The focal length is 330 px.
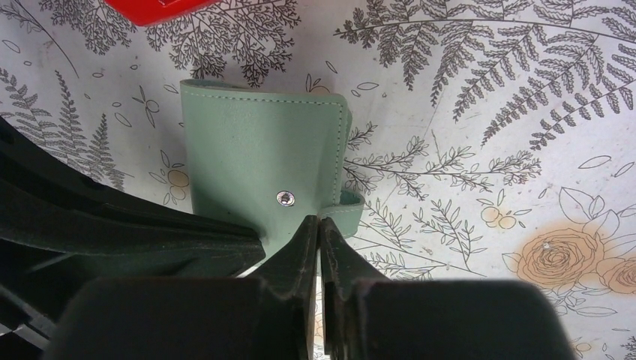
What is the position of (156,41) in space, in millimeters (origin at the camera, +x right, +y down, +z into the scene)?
(-76, -65, 148)

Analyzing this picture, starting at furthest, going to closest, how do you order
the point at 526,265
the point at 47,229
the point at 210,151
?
the point at 526,265
the point at 210,151
the point at 47,229

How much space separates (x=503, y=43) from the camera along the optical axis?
0.423 ft

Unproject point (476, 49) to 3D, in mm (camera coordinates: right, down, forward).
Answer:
(63, -55, 131)

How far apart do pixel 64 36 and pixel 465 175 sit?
0.20 m

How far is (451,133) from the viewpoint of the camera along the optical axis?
0.490ft

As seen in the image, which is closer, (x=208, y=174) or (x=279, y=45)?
(x=279, y=45)

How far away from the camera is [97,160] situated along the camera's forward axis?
0.18 meters

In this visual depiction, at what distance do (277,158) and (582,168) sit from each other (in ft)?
0.47

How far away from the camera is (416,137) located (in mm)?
153

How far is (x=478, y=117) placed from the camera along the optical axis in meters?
0.14

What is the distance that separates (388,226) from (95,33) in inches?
6.82

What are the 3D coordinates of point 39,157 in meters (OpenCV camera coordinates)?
(-0.107, -0.010, 0.121)

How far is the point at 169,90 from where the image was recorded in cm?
15.8

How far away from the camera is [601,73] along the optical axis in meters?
0.13

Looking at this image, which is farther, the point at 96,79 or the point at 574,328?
the point at 574,328

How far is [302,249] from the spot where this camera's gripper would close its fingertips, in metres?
0.05

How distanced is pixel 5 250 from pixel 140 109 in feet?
0.29

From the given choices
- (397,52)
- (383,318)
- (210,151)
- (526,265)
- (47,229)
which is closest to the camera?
(383,318)

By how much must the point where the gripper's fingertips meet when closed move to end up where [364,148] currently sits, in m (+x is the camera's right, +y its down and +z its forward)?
(0.022, -0.035, 0.010)

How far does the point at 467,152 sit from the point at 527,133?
2.6 centimetres

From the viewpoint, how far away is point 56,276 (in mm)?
109

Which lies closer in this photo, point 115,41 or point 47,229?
point 47,229

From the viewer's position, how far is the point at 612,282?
0.18 metres

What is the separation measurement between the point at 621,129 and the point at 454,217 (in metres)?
0.08

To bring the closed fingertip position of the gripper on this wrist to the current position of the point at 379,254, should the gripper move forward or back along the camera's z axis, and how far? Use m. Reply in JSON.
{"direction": "forward", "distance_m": 0.040}

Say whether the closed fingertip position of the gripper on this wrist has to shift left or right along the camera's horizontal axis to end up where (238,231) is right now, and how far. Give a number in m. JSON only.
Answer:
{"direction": "left", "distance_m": 0.042}
